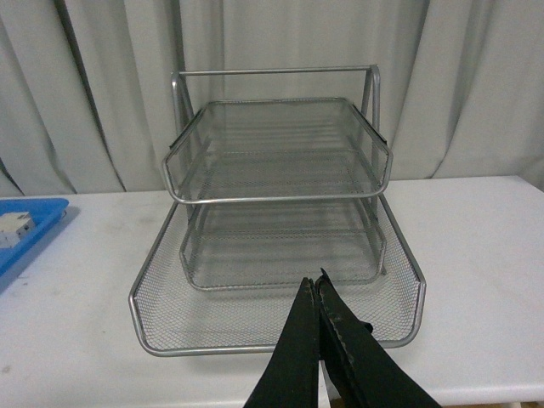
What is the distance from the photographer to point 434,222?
0.608 m

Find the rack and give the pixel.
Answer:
[280,213]

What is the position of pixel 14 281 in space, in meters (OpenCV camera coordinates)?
(-0.391, 0.112, 0.507)

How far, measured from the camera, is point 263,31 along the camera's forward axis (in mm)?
572

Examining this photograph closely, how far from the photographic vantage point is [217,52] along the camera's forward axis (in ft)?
1.925

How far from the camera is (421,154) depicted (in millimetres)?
706

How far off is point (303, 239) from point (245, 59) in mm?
332

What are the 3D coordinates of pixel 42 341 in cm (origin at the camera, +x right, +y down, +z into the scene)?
(-28.3, 16.4, 41.2)

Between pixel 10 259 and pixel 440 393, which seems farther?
pixel 10 259

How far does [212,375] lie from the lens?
366 mm

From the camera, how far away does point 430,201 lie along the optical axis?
0.667 m

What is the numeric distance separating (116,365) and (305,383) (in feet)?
1.299

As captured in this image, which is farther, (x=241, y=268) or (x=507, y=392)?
(x=241, y=268)

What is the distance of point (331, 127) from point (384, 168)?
314 millimetres

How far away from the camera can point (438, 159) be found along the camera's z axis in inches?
27.73

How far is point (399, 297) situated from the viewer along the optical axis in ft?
1.045

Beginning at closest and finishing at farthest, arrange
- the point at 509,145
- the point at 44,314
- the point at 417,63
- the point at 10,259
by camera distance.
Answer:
the point at 44,314, the point at 10,259, the point at 417,63, the point at 509,145

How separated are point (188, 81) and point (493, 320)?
583mm
